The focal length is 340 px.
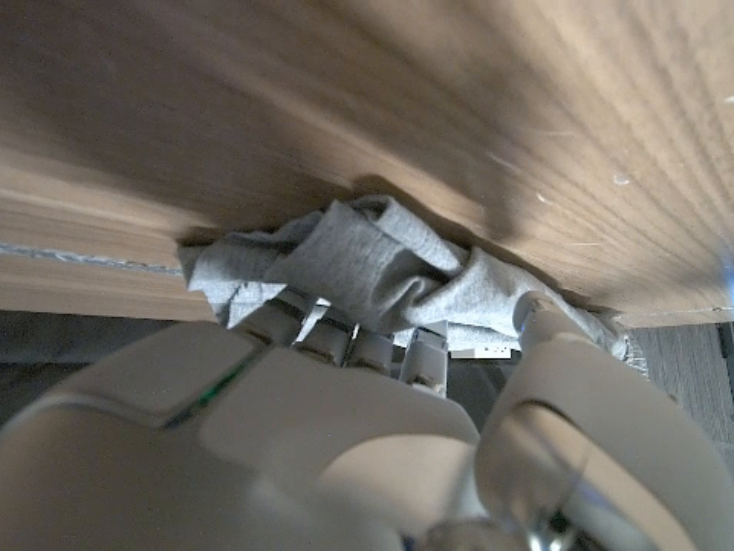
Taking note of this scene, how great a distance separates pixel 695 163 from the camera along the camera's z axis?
8.5cm

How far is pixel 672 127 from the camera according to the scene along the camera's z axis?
7.3 cm

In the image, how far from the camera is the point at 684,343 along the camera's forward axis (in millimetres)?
1455

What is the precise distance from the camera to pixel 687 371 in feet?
4.69

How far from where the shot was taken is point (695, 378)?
140.4 centimetres
